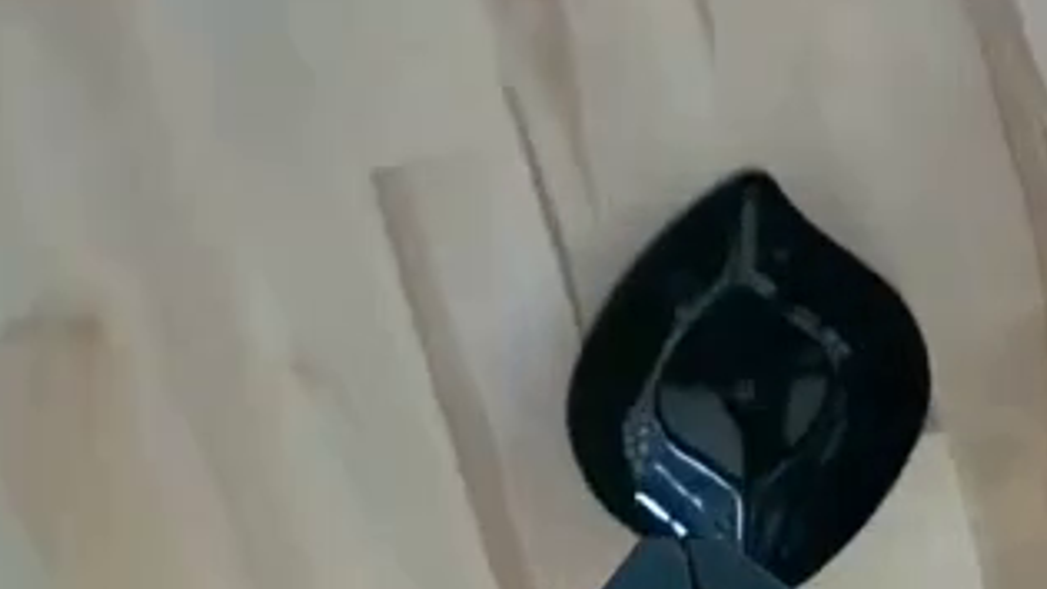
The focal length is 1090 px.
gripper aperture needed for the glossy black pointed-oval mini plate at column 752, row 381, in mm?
Roughly 86 millimetres
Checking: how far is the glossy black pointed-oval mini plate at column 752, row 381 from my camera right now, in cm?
Roughly 27.1 centimetres
